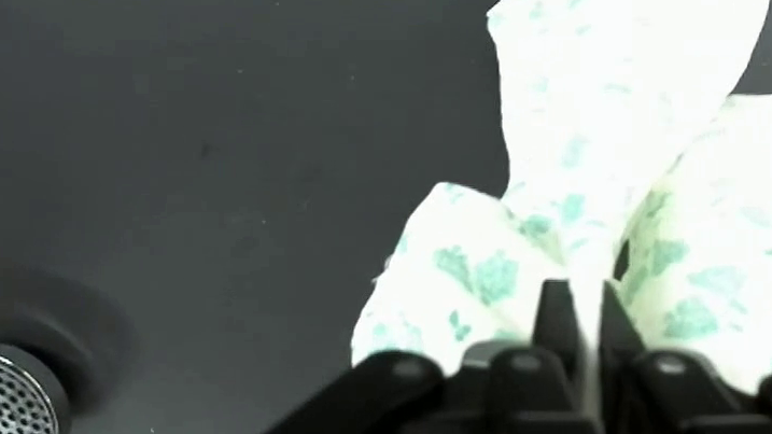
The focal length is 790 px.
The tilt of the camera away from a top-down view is 23°.
